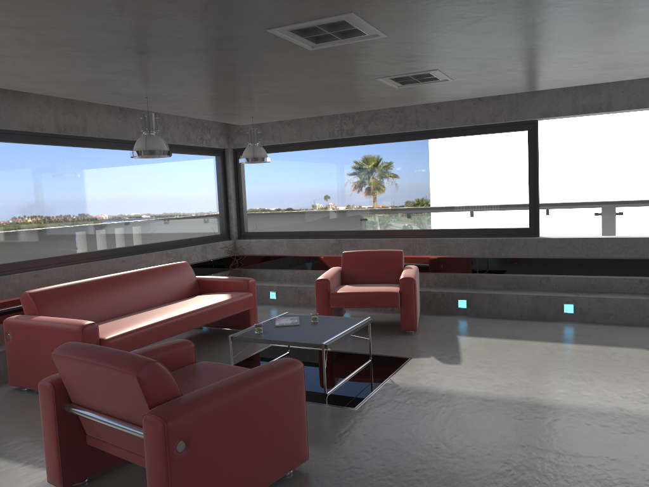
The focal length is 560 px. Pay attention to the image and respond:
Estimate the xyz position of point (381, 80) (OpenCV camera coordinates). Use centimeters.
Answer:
(51, -146, 505)

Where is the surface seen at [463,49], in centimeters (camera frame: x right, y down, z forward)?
(101, -141, 409)

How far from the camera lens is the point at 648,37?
13.1 feet

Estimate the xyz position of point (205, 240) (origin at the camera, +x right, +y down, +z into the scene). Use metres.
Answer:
(-1.85, -0.04, 8.73)

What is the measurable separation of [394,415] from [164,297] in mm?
3412

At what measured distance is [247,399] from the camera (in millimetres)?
2956

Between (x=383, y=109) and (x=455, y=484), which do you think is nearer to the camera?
(x=455, y=484)

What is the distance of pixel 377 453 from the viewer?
139 inches

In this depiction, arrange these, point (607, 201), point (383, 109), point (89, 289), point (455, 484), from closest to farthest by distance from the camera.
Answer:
1. point (455, 484)
2. point (89, 289)
3. point (383, 109)
4. point (607, 201)

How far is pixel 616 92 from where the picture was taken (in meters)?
6.61

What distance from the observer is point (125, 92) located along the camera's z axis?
200 inches

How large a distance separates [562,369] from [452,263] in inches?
112

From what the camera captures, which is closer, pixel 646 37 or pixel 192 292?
pixel 646 37

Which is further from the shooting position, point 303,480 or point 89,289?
point 89,289

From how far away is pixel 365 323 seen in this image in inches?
209

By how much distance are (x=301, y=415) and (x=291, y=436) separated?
14 cm

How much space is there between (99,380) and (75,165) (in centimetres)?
449

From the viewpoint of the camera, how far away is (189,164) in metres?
8.48

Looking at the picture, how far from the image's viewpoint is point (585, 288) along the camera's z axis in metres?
6.97

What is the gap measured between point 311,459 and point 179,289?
12.2 feet

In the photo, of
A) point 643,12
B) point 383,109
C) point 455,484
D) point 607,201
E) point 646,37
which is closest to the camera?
point 455,484

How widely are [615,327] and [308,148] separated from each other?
4837 millimetres

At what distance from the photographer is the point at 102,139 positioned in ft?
22.7
